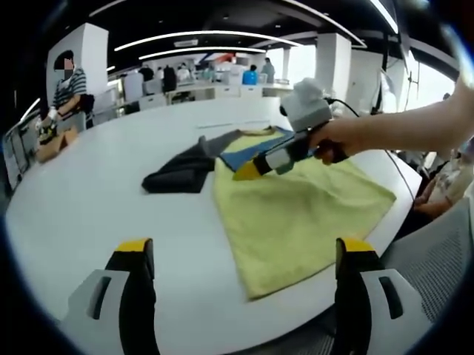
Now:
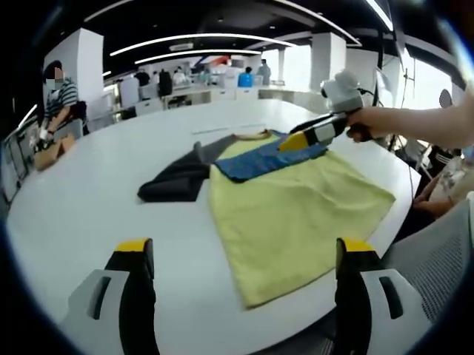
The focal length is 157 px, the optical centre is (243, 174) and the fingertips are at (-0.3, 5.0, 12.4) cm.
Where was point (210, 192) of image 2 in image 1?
[215, 184]
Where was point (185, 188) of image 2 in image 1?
[190, 179]
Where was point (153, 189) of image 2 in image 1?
[158, 180]
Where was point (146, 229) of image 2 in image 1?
[149, 221]
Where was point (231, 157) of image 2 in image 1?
[236, 151]
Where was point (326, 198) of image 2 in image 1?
[329, 194]
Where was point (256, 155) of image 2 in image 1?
[261, 150]
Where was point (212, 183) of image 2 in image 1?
[217, 176]
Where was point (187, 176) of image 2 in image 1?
[191, 168]
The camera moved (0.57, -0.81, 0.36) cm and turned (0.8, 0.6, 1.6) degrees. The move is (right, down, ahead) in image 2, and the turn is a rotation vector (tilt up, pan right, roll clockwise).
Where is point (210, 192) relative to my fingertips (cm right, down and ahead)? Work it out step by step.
In image 1: (215, 184)
Lens distortion: small
With the camera's turn undone = (215, 184) rotated by (-0.8, -0.6, -1.6) degrees = (214, 187)
Disparity in y = 187 - 192 = -5 px, too small to triangulate
Depth ~ 27.8 cm
Right of the camera = (x - centre x) * depth / focal length = (210 - 243) * 27.8 / 157 = -5.8 cm
Down from the camera = (y - centre y) * depth / focal length = (192 - 174) * 27.8 / 157 = 3.2 cm
Offset = (right, down, depth) - fingertips = (-5.8, 3.2, 27.8) - (-0.3, 5.0, 12.4) = (-5.5, -1.8, 15.4) cm
Between the fingers? no
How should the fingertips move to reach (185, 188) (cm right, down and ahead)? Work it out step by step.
In image 1: (190, 179)
Lens distortion: small
With the camera's turn undone = (190, 179) rotated by (-0.8, -0.6, -1.6) degrees = (188, 183)
Disparity in y = 183 - 188 = -5 px, too small to triangulate
Depth ~ 26.5 cm
Right of the camera ~ -10.3 cm
Down from the camera ~ 2.4 cm
Offset = (right, down, depth) - fingertips = (-10.3, 2.4, 26.5) - (-0.3, 5.0, 12.4) = (-10.0, -2.6, 14.1) cm
Between the fingers? no
